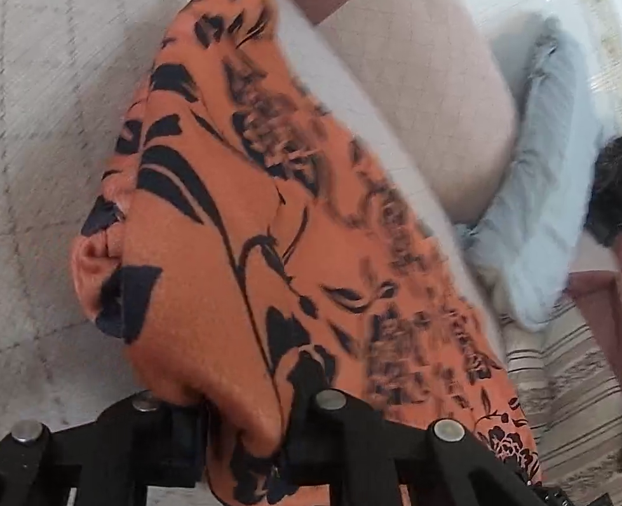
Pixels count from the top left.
Q1. Looking from the camera, how much further away is the point at (385, 126) than the point at (33, 56)? Answer in a sentence.
A1. The depth gap between the point at (33, 56) and the farther point at (385, 126) is 515mm.

Q2. Can you tell how far the point at (65, 248) is from the camera? Tell me briefly.
A2. The depth of the point at (65, 248) is 121mm.

Q3. Is the point at (525, 112) nearer the camera than the point at (289, 395), or is it the reverse? Answer in a sentence.
A3. For the point at (525, 112) versus the point at (289, 395), closer to the camera is the point at (289, 395).

Q4. how far away is the point at (525, 112) from the point at (385, 126)
Answer in a sentence.
A4. The segment joining the point at (385, 126) and the point at (525, 112) has a length of 336mm.

Q5. Now find how far the point at (65, 248) is from the point at (4, 357). Answer in a sentence.
A5. In the real scene, the point at (4, 357) and the point at (65, 248) are separated by 48mm, point to point.

Q6. Camera-to-point at (4, 357) range? Tell me briefly.
A6. The point at (4, 357) appears at a camera distance of 91mm.

Q7. How far from the camera would you say the point at (380, 442) is? Answer in a sentence.
A7. The camera sees the point at (380, 442) at a depth of 72mm.

Q8. I need the actual distance from the point at (289, 395) to the point at (380, 442), not the on-screen one. Answer in a sentence.
A8. In the real scene, the point at (289, 395) and the point at (380, 442) are separated by 26mm, point to point.

